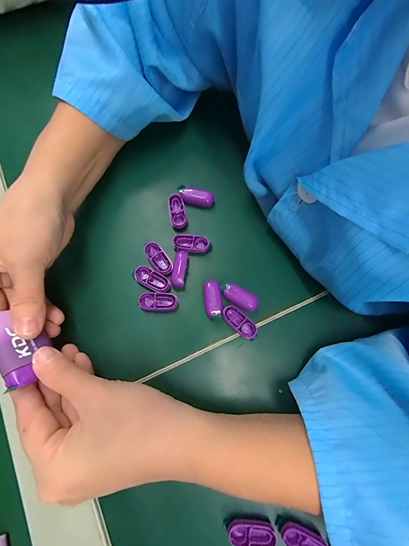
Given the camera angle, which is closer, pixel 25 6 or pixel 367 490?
pixel 367 490

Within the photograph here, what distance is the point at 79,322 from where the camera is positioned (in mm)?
244

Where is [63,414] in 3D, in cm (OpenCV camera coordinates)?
(-9.6, 9.7, 18.5)

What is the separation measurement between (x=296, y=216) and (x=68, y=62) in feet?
0.778

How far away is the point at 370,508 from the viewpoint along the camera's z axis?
5.54 inches

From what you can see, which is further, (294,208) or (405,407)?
(294,208)

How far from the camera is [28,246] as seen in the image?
7.12 inches

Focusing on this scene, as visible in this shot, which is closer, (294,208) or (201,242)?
(294,208)

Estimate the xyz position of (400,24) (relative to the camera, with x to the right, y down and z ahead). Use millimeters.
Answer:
(102, -129, 141)

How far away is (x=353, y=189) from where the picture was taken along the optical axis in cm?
16.4

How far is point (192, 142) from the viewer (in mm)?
296

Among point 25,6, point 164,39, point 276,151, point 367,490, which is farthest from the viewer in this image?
point 25,6

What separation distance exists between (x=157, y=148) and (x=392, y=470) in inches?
12.63

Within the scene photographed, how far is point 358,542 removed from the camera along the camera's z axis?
5.73 inches

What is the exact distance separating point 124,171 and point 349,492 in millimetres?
302

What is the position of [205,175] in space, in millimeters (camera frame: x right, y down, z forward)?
(1, -105, 292)

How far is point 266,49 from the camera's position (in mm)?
168

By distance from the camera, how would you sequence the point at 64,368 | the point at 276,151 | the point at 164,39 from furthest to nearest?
the point at 164,39
the point at 276,151
the point at 64,368

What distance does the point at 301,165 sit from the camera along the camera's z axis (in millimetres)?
211

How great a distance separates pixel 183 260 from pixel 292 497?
7.09 inches

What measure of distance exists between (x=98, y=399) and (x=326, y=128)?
9.13 inches

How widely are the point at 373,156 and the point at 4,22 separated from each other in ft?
1.482

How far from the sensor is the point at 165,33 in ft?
0.768
